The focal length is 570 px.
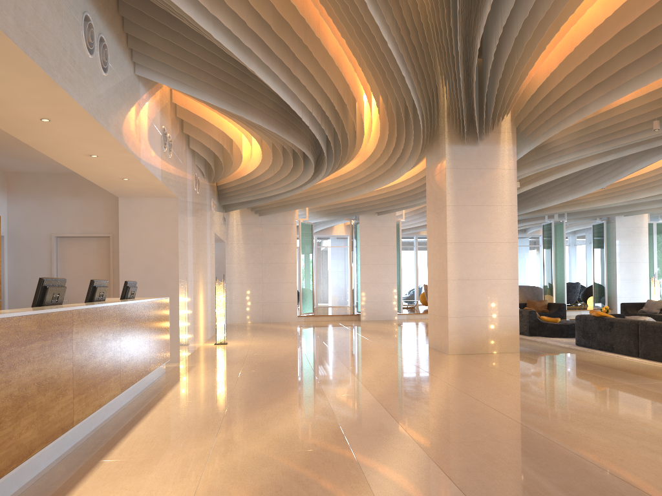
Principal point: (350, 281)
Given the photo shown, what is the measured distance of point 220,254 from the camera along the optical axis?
18.2 m

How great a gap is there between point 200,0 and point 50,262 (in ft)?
18.9

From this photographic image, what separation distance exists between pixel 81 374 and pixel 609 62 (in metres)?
6.66

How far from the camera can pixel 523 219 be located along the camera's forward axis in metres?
22.6

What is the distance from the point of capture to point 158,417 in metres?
5.22

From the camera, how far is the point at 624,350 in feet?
29.7

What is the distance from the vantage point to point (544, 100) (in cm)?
853

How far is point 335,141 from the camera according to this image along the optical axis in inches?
479

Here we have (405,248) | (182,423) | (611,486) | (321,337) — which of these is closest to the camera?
(611,486)

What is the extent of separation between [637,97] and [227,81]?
6.08 metres

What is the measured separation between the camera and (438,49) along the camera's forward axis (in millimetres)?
6673

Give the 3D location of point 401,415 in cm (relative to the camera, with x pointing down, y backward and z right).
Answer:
(121, -517, 45)

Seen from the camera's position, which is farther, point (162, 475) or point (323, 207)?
point (323, 207)

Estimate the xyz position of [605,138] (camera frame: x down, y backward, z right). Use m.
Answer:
(-2.44, -9.81, 4.36)

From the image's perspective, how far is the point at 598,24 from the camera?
6.11 m

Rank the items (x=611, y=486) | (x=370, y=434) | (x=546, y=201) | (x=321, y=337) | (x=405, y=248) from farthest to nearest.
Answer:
(x=405, y=248) > (x=546, y=201) > (x=321, y=337) > (x=370, y=434) > (x=611, y=486)

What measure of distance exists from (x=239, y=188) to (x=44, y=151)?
9204 mm

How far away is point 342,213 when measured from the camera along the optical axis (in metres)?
19.3

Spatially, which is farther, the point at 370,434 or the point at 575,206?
the point at 575,206

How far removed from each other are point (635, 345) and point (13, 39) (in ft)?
28.5

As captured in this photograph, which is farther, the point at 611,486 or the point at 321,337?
the point at 321,337

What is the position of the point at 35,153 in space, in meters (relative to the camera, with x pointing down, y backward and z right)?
(-1.70, -7.65, -4.20)

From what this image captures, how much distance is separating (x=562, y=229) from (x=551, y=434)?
1742 cm
